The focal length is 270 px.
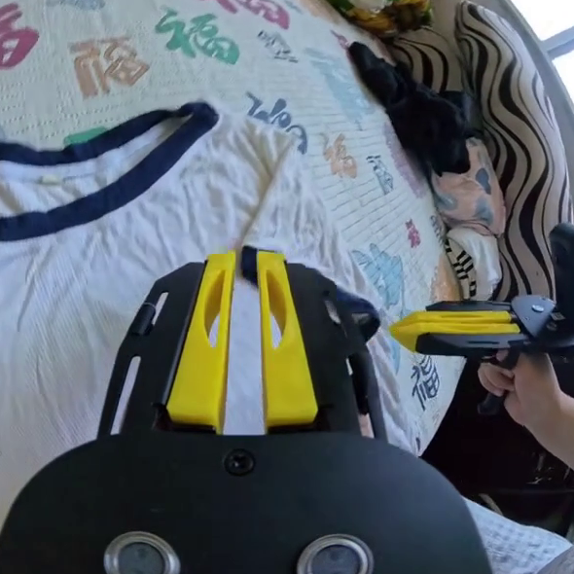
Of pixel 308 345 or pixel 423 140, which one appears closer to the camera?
pixel 308 345

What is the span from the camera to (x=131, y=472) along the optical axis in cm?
4.4

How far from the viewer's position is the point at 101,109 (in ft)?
0.482

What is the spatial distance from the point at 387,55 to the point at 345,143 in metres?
0.631

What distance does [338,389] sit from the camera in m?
0.072

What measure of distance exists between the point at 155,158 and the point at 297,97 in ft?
0.687

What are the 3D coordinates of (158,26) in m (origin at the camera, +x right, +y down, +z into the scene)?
(-0.125, -0.267, 0.175)

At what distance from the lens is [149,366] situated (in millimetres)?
69

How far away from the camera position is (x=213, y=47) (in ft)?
0.700

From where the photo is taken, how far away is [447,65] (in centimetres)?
58.8

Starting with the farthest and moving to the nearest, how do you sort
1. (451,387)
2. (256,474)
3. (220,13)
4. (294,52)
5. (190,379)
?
(451,387) → (294,52) → (220,13) → (190,379) → (256,474)

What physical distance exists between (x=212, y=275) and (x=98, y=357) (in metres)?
0.104

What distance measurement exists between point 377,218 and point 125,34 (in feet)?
1.201

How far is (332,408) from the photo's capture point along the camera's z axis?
0.068m

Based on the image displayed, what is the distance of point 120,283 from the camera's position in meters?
0.151

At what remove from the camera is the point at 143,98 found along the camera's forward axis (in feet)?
0.549

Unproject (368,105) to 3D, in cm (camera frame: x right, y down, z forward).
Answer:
(15.5, -31.1, 40.5)

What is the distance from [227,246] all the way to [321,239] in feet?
0.335

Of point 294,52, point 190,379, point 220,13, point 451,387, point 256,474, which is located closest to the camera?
point 256,474

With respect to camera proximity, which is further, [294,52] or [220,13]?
[294,52]

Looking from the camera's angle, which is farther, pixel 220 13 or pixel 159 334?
pixel 220 13

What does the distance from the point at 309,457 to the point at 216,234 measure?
0.562 feet

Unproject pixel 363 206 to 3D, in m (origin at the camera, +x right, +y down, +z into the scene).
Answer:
(0.098, -0.098, 0.329)
